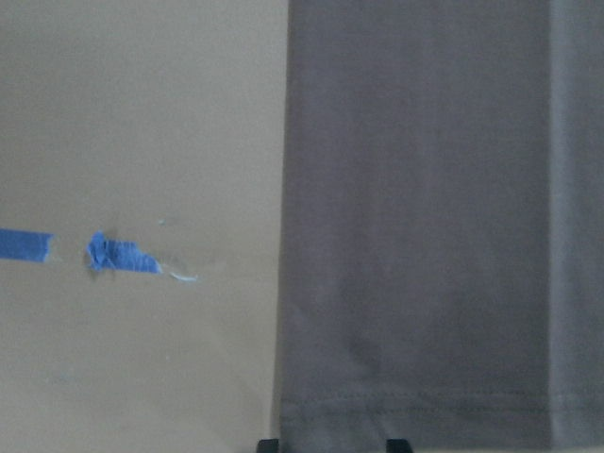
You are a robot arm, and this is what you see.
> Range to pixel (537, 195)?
Approximately 17.6 centimeters
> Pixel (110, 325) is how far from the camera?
Approximately 15.7 centimeters
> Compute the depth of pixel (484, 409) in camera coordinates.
Approximately 17.1 centimeters
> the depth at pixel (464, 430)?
Approximately 17.0 centimeters
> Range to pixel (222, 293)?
Approximately 16.1 centimeters
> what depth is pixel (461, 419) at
Approximately 17.0 centimeters
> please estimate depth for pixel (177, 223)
Approximately 16.0 centimeters
